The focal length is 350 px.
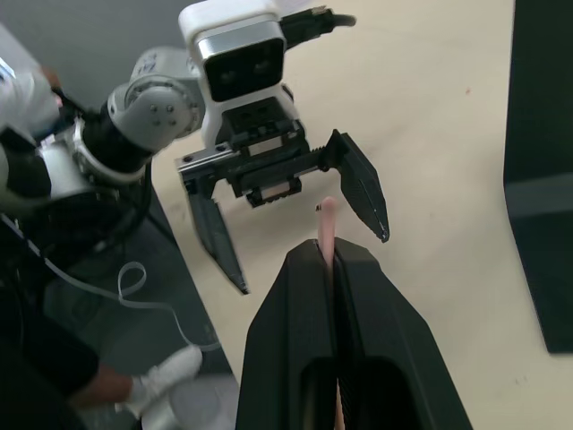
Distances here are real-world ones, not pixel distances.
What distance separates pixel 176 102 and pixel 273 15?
0.115m

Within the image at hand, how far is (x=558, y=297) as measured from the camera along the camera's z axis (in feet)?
0.662

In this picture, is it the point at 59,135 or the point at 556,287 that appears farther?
the point at 59,135

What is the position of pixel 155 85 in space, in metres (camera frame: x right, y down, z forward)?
(-0.094, -0.090, 0.249)

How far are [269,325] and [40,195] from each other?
0.923 feet

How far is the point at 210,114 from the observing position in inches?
8.32

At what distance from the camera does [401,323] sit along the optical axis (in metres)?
0.064

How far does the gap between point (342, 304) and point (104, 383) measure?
1.039 meters

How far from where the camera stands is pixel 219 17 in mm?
162

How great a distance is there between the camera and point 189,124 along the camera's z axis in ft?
0.904

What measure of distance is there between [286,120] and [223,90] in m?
0.041

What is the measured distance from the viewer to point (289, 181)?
22.7 cm

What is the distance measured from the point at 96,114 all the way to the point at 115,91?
0.098 ft

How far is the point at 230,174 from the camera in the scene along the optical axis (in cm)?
20.8

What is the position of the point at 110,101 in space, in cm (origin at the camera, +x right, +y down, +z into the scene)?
(-13.5, -8.4, 26.6)

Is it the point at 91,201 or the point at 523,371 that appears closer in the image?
the point at 523,371

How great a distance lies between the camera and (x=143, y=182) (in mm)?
330

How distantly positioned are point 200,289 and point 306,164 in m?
0.169

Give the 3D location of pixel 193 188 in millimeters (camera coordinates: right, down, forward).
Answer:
(-52, -13, 196)

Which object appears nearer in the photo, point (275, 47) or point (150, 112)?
point (275, 47)

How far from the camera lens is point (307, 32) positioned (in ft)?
0.692
